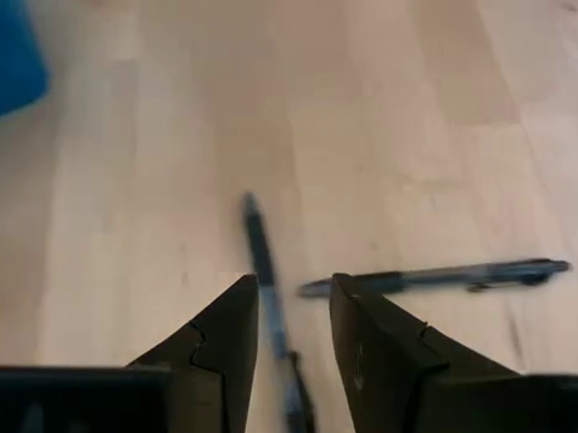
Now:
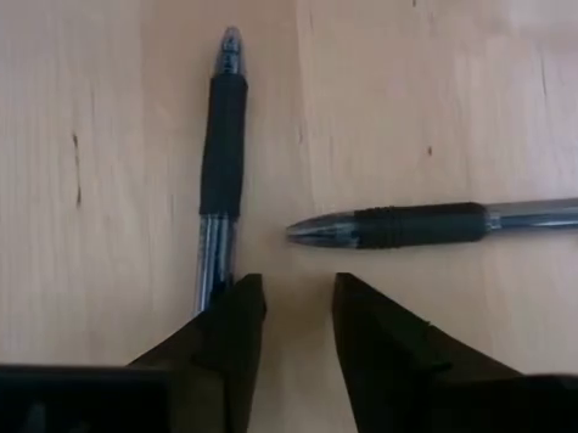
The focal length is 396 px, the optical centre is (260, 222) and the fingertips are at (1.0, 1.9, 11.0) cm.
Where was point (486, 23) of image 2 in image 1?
[401, 177]
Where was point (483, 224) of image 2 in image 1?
[402, 282]
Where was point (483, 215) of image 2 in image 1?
[401, 277]
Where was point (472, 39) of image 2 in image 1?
[395, 187]
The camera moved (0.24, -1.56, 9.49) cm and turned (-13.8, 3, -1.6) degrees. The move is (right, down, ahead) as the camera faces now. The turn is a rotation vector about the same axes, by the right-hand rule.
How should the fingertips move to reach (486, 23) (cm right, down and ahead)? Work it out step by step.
Match in image 1: (401, 177)
Lens distortion: small
Corrected for the turn = (401, 177) rotated by (13.8, -3, 1.6) degrees = (388, 81)
Disparity in x = 388 - 486 = -98 px
Pixels from centre = 388 - 260 = 128 px
Depth = (focal length · move right - pixels from centre · move ahead) / disparity = (396 · 0.24 - 128 · 9.49) / (-98) = (95.04 - 1214.72) / (-98) = -1119.68 / (-98) = 11.4 cm
Right of the camera = (x - centre x) · depth / focal length = (486 - 260) · 11.4 / 396 = 6.5 cm
Down from the camera = (y - centre y) · depth / focal length = (23 - 222) · 11.4 / 396 = -5.7 cm
From the fingertips = (right, down, depth) - fingertips = (6.5, -5.7, 11.4) - (1.0, 1.9, 11.0) = (5.5, -7.6, 0.4) cm
If I closed now, would that point be between the fingertips? no
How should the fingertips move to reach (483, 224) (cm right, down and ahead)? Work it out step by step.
Match in image 1: (402, 282)
Lens distortion: small
Corrected for the turn = (402, 282) rotated by (13.8, -3, 1.6) degrees = (378, 189)
Disparity in x = 378 - 483 = -105 px
Pixels from centre = 378 - 260 = 118 px
Depth = (focal length · move right - pixels from centre · move ahead) / disparity = (396 · 0.24 - 118 · 9.49) / (-105) = (95.04 - 1119.82) / (-105) = -1024.78 / (-105) = 9.8 cm
Right of the camera = (x - centre x) · depth / focal length = (483 - 260) · 9.8 / 396 = 5.5 cm
Down from the camera = (y - centre y) · depth / focal length = (224 - 222) · 9.8 / 396 = 0.0 cm
From the fingertips = (right, down, depth) - fingertips = (5.5, 0.0, 9.8) - (1.0, 1.9, 11.0) = (4.5, -1.9, -1.2) cm
If I closed now, would that point be between the fingertips? no
